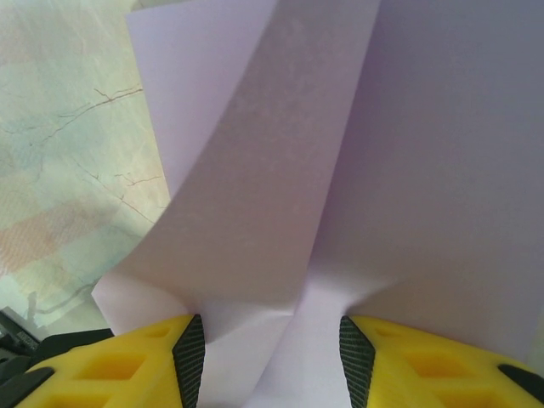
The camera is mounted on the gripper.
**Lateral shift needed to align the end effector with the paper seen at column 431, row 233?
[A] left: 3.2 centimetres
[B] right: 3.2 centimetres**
B

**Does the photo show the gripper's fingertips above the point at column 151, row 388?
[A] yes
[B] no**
A

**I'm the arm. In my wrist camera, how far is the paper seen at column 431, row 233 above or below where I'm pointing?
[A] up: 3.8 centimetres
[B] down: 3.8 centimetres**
A

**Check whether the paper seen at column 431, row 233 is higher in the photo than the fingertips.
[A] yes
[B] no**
A

